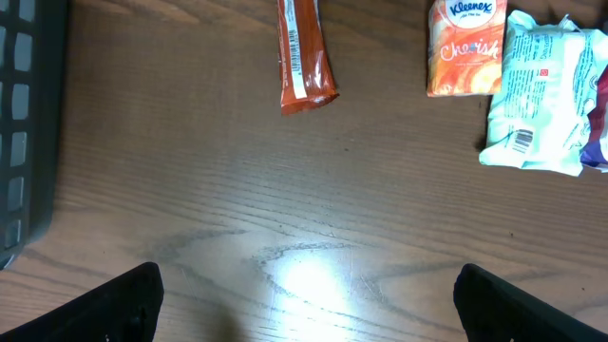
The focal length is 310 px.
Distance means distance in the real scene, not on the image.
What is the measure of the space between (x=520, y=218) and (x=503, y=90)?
124mm

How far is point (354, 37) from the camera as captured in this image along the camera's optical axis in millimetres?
266

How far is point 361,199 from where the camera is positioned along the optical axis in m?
0.288

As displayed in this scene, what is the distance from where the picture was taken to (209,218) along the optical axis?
0.965ft

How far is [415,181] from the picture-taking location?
28.4 cm

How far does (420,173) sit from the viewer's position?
28.3 centimetres

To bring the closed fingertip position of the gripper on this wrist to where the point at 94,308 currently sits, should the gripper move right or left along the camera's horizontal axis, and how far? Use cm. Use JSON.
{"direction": "left", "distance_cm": 4.6}

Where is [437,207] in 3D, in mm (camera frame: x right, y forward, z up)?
(122, 287, -33)

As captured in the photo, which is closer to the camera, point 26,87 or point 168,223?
point 26,87

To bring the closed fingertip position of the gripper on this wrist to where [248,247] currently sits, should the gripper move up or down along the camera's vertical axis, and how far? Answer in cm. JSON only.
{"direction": "down", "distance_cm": 3.9}

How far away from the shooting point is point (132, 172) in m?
0.289

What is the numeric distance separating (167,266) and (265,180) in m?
0.131

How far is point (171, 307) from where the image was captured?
1.015 feet

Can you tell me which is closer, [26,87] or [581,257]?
[26,87]

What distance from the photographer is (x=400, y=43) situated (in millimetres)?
266

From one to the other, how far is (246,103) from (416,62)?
0.154 meters

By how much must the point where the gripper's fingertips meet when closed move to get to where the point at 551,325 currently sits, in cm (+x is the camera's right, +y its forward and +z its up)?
(4.8, -3.6, 0.4)

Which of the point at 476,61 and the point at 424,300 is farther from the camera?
the point at 424,300

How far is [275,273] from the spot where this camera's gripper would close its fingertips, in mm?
218

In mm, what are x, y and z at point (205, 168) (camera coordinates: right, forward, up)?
(-94, 287, 3)

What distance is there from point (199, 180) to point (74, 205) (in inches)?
5.00

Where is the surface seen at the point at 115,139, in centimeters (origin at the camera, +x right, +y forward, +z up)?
(-17.8, 28.5, 3.0)

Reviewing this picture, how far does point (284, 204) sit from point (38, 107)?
219mm

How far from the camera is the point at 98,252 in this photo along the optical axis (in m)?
0.302

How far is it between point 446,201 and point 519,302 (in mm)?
234
